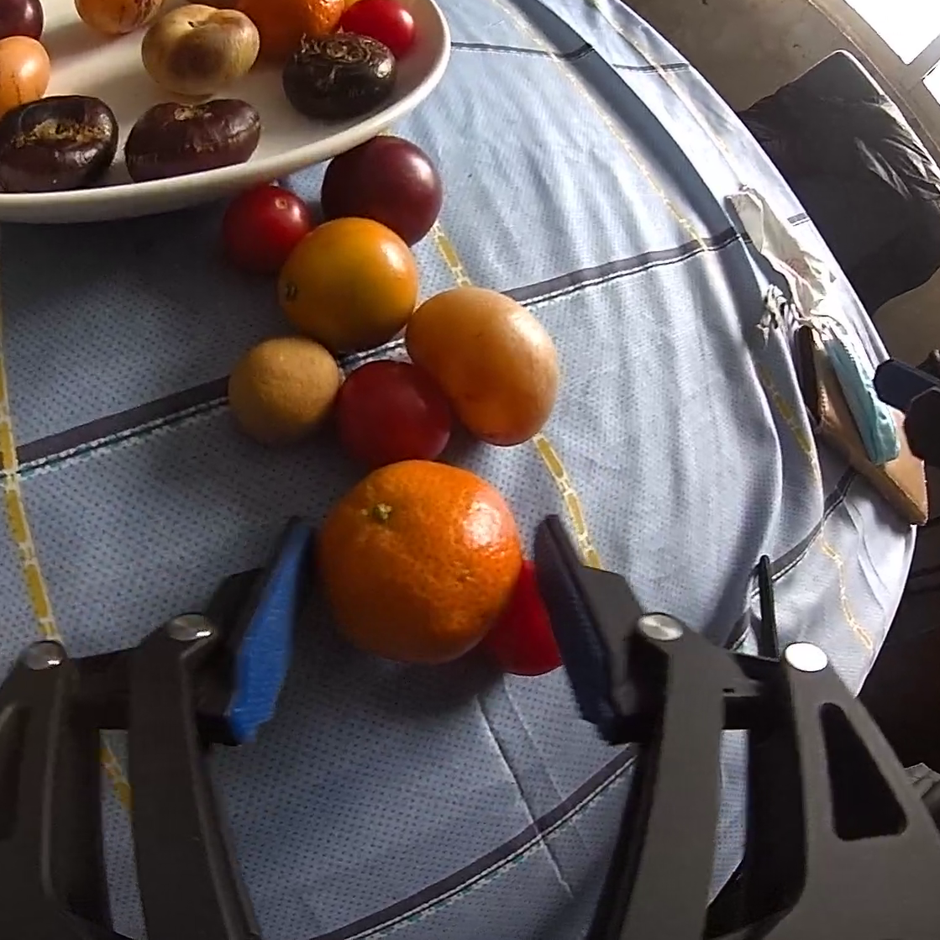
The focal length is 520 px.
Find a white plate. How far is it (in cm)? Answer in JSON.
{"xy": [96, 65], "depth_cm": 15.0}
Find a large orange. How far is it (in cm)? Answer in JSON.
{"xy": [418, 551], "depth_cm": 9.9}
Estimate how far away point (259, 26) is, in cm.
15.4
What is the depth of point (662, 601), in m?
0.161
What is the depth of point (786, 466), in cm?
20.6
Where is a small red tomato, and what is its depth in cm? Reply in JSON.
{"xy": [395, 414], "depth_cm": 12.7}
